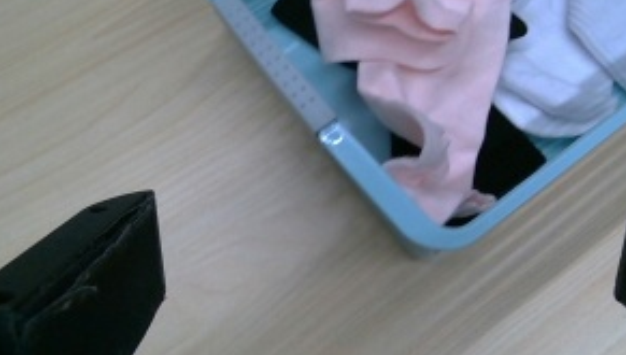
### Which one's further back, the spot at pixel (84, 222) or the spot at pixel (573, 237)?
I think the spot at pixel (573, 237).

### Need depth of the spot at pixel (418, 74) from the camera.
The spot at pixel (418, 74) sits about 0.247 m away.

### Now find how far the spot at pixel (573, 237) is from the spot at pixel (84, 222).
About 0.237 m, straight-line.

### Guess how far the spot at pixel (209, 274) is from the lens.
0.247 m or so.

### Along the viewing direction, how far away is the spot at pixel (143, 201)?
That's 0.086 m.

